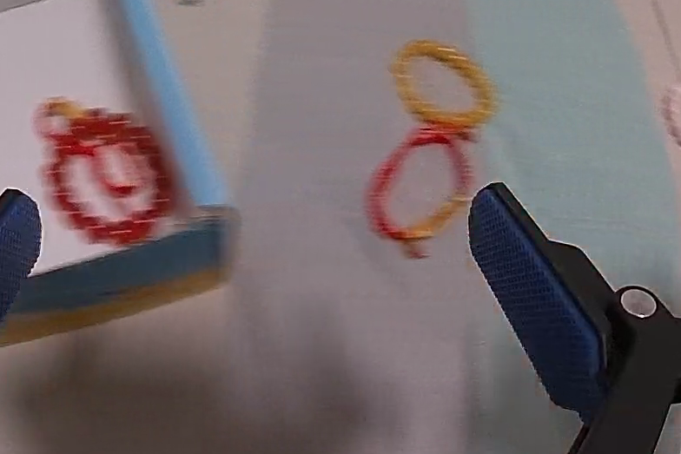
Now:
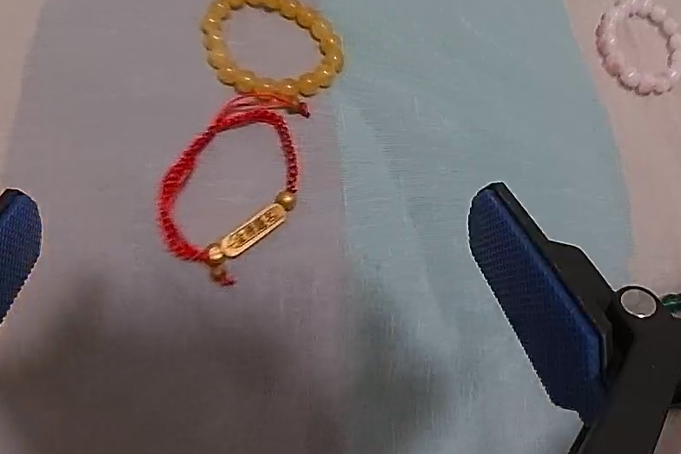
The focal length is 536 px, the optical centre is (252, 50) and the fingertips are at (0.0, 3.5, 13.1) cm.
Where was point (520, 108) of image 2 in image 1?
[610, 152]
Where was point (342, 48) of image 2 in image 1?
[494, 94]
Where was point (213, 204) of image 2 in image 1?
[408, 199]
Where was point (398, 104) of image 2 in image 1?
[530, 140]
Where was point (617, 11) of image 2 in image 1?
[679, 87]
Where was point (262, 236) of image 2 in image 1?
[442, 225]
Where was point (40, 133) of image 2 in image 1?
[269, 137]
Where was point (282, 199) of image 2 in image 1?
[454, 199]
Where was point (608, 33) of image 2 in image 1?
[672, 103]
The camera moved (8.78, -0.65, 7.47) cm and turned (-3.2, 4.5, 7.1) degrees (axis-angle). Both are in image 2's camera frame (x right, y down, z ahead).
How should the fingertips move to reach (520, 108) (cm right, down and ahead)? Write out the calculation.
In image 1: (610, 152)
Lens distortion: too large to triangulate
Depth ≈ 24.0 cm
Right of the camera ≈ 13.2 cm
Down from the camera ≈ 2.8 cm
Offset = (right, down, depth) - fingertips = (13.2, 2.8, 24.0) - (0.0, 3.5, 13.1) = (13.2, -0.7, 10.9) cm
Between the fingers? no
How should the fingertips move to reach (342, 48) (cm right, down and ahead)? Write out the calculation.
In image 1: (494, 94)
Lens distortion: too large to triangulate
Depth ≈ 25.8 cm
Right of the camera = (x - centre x) · depth / focal length = (342 - 252) · 25.8 / 536 = 4.3 cm
Down from the camera = (y - centre y) · depth / focal length = (48 - 50) · 25.8 / 536 = -0.1 cm
Offset = (right, down, depth) - fingertips = (4.3, -0.1, 25.8) - (0.0, 3.5, 13.1) = (4.3, -3.6, 12.7) cm
Between the fingers? no
